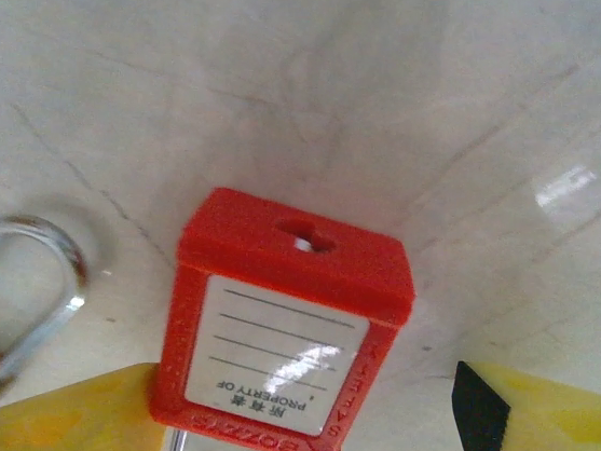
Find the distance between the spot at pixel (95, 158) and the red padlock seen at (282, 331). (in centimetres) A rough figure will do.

5 centimetres

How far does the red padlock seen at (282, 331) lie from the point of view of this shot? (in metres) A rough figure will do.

0.07 metres

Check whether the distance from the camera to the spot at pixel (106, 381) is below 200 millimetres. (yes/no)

yes

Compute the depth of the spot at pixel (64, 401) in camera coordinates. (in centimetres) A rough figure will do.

7 centimetres

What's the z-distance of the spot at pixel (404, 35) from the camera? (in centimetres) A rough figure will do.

7 centimetres

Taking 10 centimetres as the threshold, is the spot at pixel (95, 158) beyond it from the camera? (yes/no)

no

